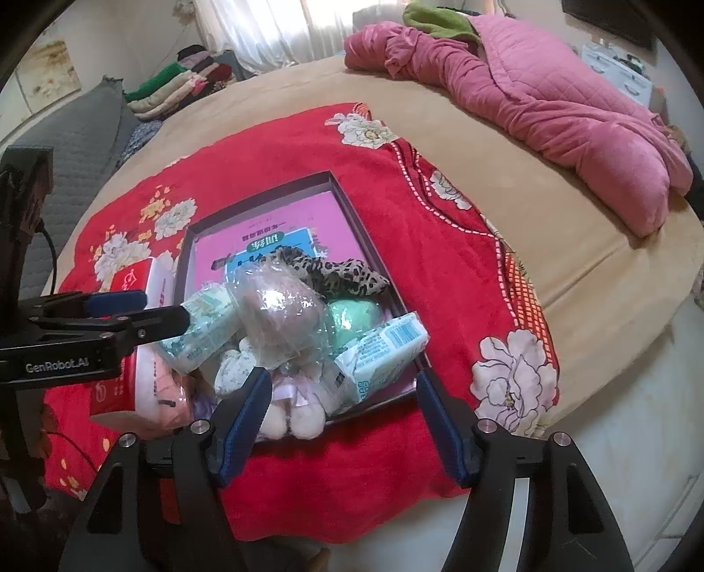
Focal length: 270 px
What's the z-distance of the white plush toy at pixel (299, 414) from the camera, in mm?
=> Roughly 167 mm.
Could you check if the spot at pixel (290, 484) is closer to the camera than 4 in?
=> No.
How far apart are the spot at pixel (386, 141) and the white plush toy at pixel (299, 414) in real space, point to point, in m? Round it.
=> Roughly 0.44 m in a straight line.
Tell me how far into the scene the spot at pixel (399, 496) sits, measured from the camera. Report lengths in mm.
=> It's 178 mm away.
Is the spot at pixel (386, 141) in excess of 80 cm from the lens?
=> No.
